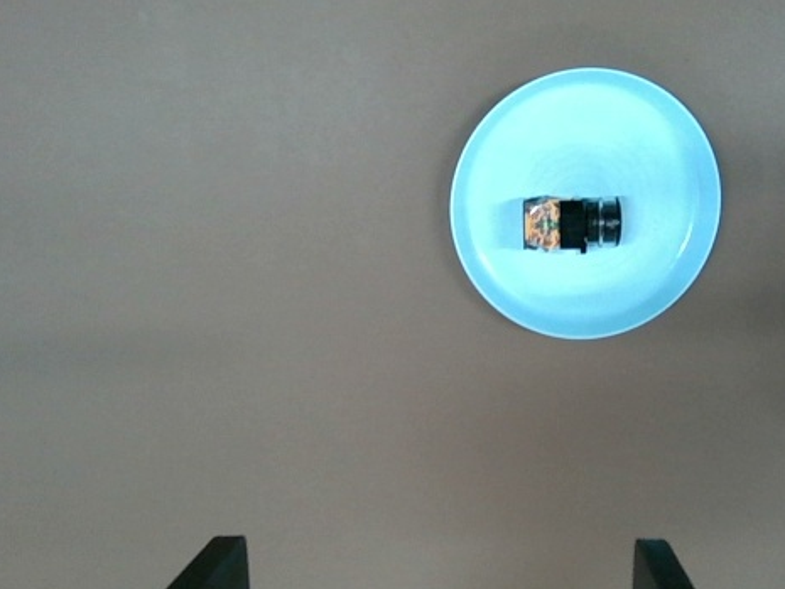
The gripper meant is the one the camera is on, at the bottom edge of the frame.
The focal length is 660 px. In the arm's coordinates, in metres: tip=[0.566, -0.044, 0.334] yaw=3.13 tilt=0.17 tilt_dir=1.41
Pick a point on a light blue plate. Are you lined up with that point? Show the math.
Light blue plate: pixel (586, 130)
Spot straight below the gripper: (479, 296)
Error right in the image ≈ 0.076 m
Error up in the image ≈ 0.119 m
Image right, in the arm's axes = (cos(yaw), sin(yaw)) = (cos(3.13), sin(3.13)) = (-1.000, 0.012)
Image up, in the arm's axes = (-sin(yaw), cos(yaw)) = (-0.012, -1.000)
Move = error right × image right + error up × image up = 0.076 × (-1.000, 0.012) + 0.119 × (-0.012, -1.000) = (-0.077, -0.118) m
Goal = tip + move = (0.566, -0.044) + (-0.077, -0.118) = (0.489, -0.162) m
Length of the move = √((-0.077)² + (-0.118)²) = 0.141 m
Lined up (within 0.02 m)? 0.141 ≥ 0.02, so no
